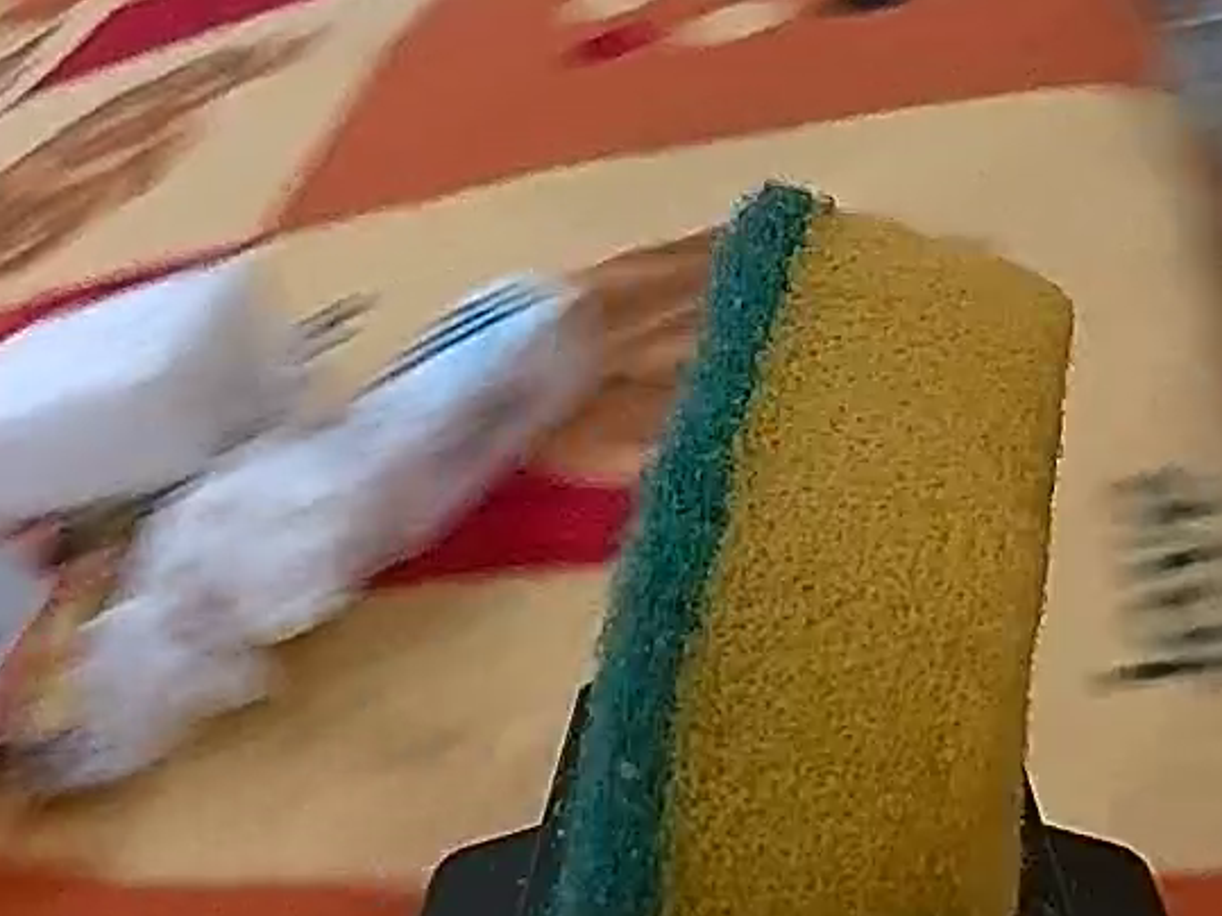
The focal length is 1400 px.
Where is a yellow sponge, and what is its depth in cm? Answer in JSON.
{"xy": [844, 651], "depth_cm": 8.0}
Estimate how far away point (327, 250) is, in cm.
47.0
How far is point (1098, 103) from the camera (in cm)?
41.5
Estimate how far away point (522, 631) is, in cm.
30.2
